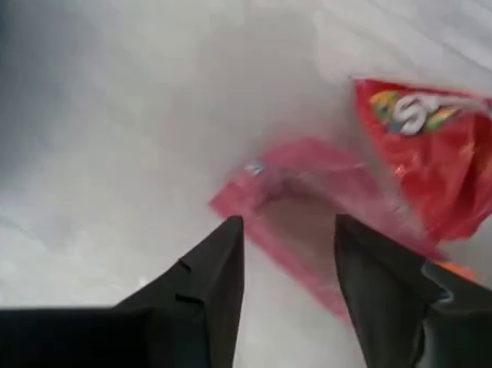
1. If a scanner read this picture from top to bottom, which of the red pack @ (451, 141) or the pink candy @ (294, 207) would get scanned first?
the red pack
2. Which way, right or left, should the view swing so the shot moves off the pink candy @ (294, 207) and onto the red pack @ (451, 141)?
right
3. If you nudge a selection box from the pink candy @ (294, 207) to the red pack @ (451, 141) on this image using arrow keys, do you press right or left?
right
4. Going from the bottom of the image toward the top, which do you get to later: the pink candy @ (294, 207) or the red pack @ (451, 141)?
the red pack
